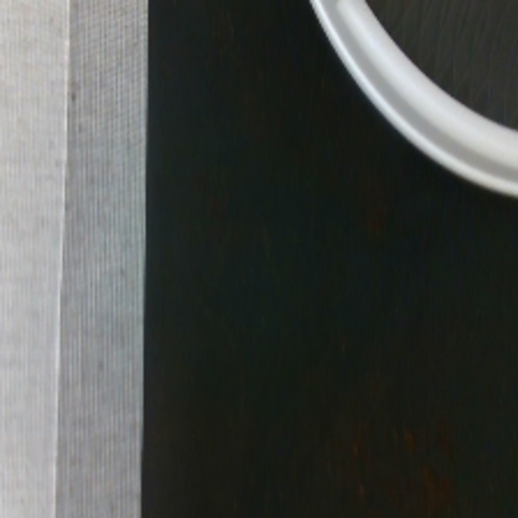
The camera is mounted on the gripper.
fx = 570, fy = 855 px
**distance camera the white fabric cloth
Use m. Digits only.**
0.305

